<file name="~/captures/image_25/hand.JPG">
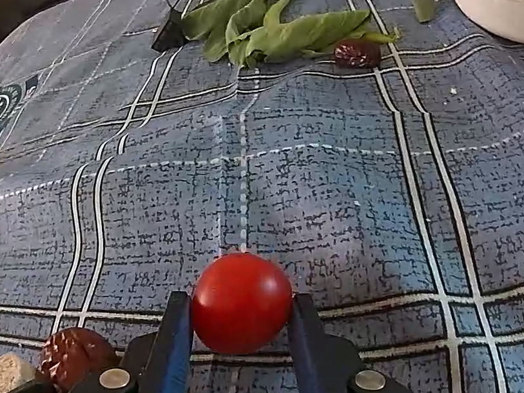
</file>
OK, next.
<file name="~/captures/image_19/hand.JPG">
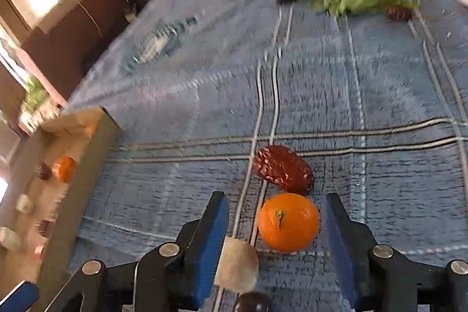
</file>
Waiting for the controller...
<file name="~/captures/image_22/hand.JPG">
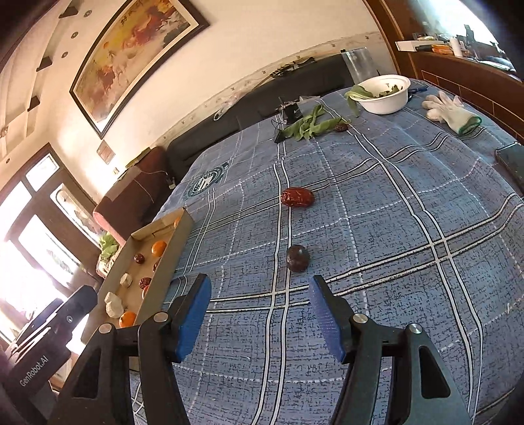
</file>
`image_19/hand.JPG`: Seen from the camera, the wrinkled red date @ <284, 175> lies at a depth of 6.5 in.
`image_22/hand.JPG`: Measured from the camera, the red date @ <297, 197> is 9.7 in away.
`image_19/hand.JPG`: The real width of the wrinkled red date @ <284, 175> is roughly 1.0 in.
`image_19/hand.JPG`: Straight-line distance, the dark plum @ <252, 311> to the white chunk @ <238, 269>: 1.0 in.
